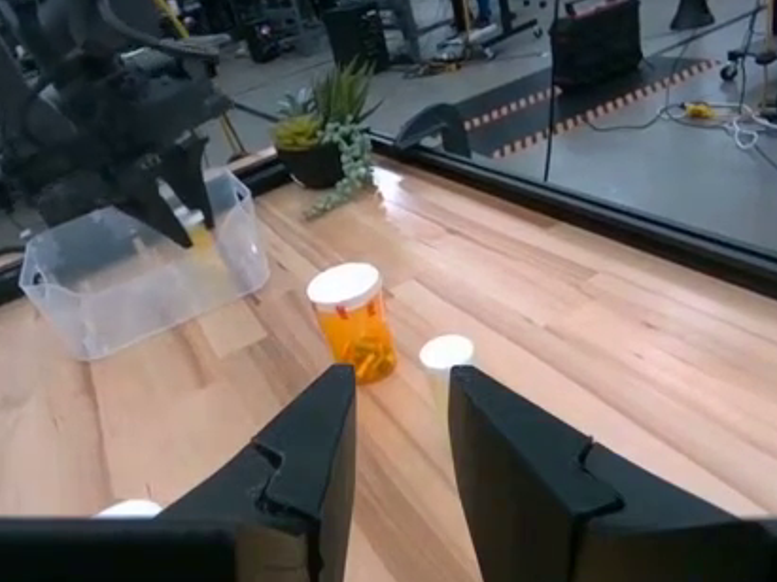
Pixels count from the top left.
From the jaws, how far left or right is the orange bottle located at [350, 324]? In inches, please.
Should be 0.5 inches to the left.

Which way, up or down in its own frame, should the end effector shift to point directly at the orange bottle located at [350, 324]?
Go down.

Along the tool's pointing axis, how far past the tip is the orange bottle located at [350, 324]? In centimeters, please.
24.6 centimeters forward.

